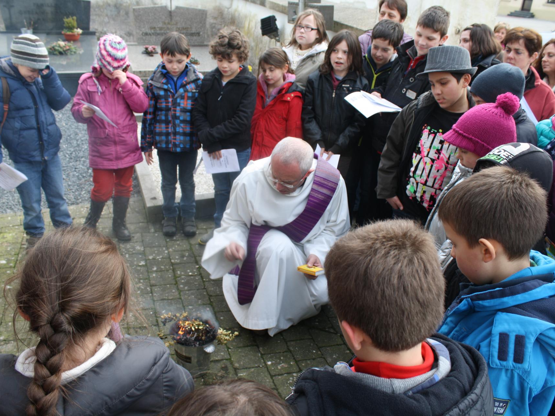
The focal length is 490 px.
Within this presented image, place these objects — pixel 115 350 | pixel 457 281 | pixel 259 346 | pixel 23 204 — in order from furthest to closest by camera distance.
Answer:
1. pixel 23 204
2. pixel 259 346
3. pixel 457 281
4. pixel 115 350

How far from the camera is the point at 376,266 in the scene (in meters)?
1.33

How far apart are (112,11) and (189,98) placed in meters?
10.5

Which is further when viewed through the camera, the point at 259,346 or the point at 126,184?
the point at 126,184

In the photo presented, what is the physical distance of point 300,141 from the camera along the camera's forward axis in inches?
134

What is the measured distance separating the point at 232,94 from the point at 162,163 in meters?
1.00

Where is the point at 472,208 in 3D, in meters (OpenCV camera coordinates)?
(0.73, 0.00, 1.83)

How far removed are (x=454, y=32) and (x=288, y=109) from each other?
5.75 m

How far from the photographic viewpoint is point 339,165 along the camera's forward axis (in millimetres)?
4919

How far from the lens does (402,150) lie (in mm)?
3733

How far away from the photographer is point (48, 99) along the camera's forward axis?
14.1 ft

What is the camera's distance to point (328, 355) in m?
3.51

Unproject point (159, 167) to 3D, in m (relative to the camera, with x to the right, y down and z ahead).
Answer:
(-1.54, -0.52, 6.42)

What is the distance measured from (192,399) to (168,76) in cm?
404

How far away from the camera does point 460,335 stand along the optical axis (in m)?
1.87

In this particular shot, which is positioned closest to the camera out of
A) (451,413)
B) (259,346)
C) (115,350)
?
(451,413)

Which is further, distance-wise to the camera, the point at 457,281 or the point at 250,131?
the point at 250,131

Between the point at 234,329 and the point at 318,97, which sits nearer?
the point at 234,329

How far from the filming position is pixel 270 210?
3.62 metres

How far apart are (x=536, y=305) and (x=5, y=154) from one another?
6.76 m

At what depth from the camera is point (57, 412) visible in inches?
55.0

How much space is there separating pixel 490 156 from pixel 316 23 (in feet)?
10.9

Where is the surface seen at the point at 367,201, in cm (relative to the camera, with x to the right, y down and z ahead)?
(92, -7, 497)
